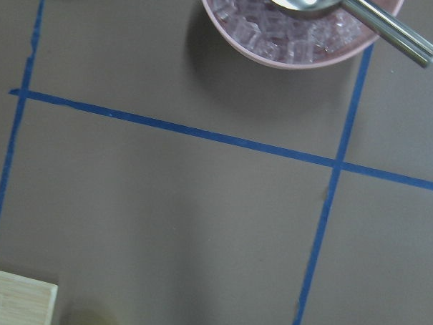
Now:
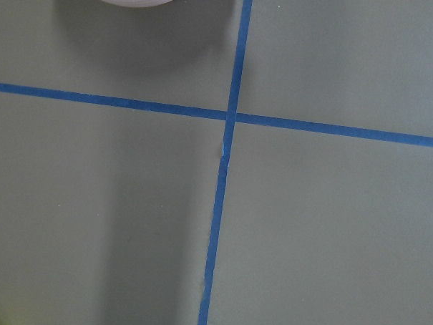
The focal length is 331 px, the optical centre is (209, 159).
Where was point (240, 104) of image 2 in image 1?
[347, 154]
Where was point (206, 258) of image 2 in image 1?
[302, 285]
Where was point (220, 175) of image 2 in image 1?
[323, 215]
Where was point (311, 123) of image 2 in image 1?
[407, 177]
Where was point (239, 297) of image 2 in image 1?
[327, 320]
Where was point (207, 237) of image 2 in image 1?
[305, 267]
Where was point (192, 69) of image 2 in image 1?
[308, 118]
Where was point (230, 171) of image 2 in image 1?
[332, 212]
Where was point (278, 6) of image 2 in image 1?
[391, 71]
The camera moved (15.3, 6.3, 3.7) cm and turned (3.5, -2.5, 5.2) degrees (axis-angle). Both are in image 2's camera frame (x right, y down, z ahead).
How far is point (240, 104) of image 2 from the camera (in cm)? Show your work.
Match in image 1: (347, 154)
Lens distortion: small
With the camera's turn undone = (347, 154) rotated by (-3.5, 2.5, -5.2) degrees = (364, 161)
Disparity in x = 364 - 240 = 124 px
Pixels from centre = 364 - 209 = 155 px
Depth = (focal length * move right - pixels from centre * move ahead) / disparity = (331 * 15.3 - 155 * 3.7) / 124 = (5064.3 - 573.5) / 124 = 4490.8 / 124 = 36.2 cm
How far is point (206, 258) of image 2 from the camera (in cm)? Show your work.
Match in image 1: (302, 285)
Lens distortion: small
With the camera's turn undone = (302, 285) rotated by (-3.5, 2.5, -5.2) degrees = (333, 301)
Disparity in x = 333 - 206 = 127 px
Pixels from centre = 333 - 209 = 124 px
Depth = (focal length * move right - pixels from centre * move ahead) / disparity = (331 * 15.3 - 124 * 3.7) / 127 = (5064.3 - 458.8) / 127 = 4605.5 / 127 = 36.3 cm
